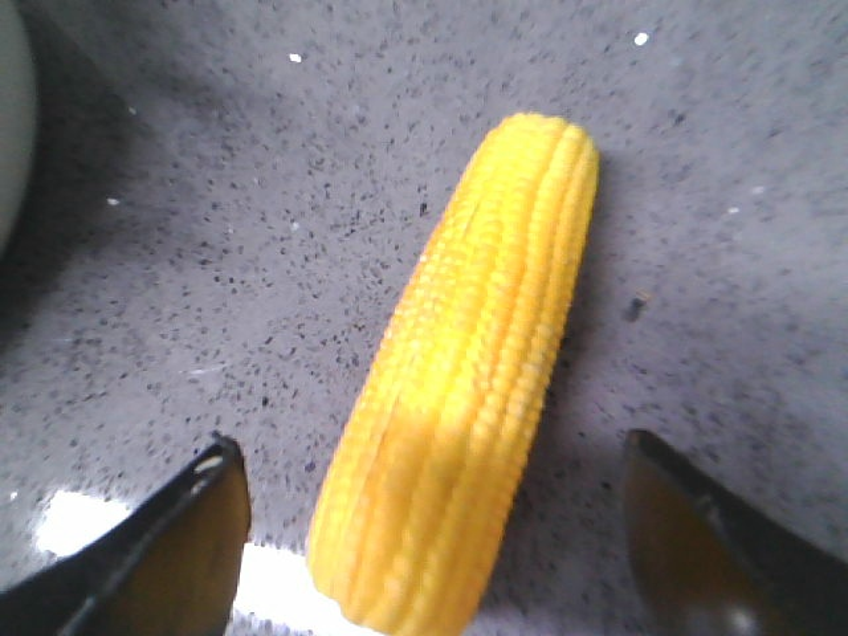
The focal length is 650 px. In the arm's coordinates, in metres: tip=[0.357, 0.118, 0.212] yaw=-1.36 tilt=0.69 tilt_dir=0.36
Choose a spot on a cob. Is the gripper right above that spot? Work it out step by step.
Cob: pixel (464, 384)
Spot straight below the gripper: (458, 491)
Gap right in the image ~ 0.003 m
Gap up in the image ~ 0.026 m
Image right, in the arm's axes = (cos(yaw), sin(yaw)) = (cos(-1.36), sin(-1.36)) = (0.209, -0.978)
Image up, in the arm's axes = (-sin(yaw), cos(yaw)) = (0.978, 0.209)
Move = gap right * image right + gap up * image up = 0.003 * (0.209, -0.978) + 0.026 * (0.978, 0.209) = (0.026, 0.002) m
New position = tip + move = (0.357, 0.118) + (0.026, 0.002) = (0.383, 0.120) m
Length of the move = sqrt(0.026**2 + 0.002**2) = 0.026 m
Lined up (within 0.02 m)? 0.026 >= 0.02, so no
